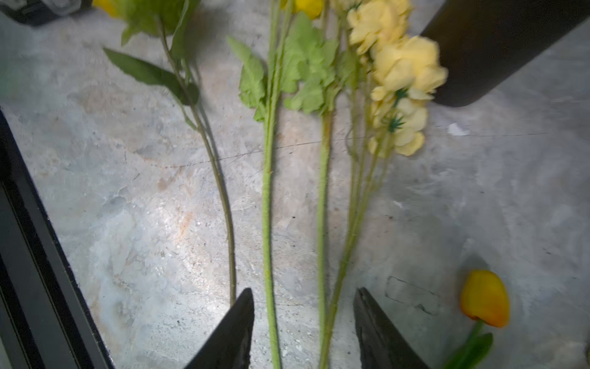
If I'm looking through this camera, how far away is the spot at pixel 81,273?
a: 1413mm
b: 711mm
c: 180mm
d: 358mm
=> c
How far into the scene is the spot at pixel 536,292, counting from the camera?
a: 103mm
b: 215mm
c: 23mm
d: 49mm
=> b
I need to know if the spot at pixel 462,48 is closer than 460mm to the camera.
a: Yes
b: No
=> a
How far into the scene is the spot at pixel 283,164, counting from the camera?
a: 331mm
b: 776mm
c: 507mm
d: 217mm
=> d
